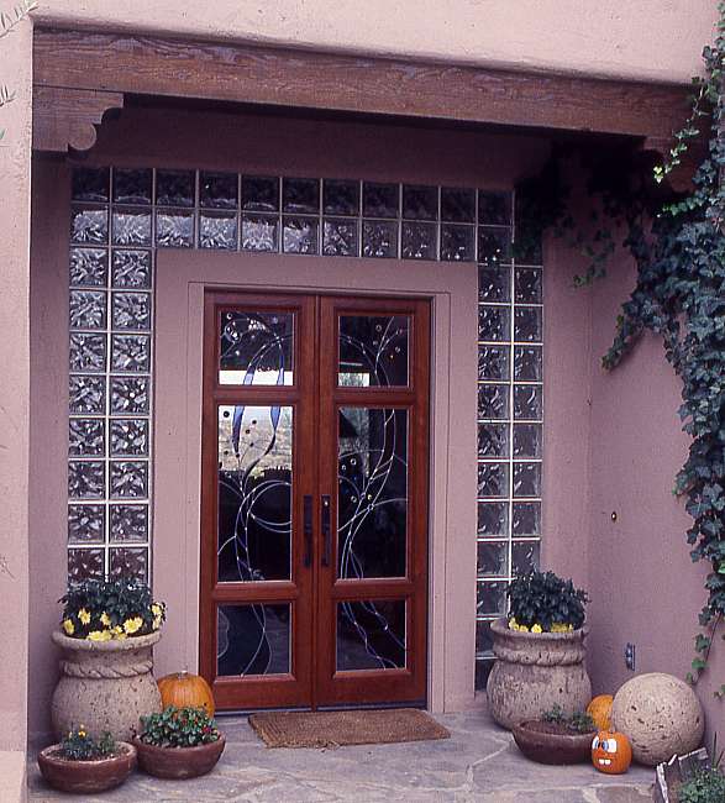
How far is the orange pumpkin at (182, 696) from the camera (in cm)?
621.5
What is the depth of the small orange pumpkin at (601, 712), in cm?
624.2
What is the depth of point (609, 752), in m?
5.80
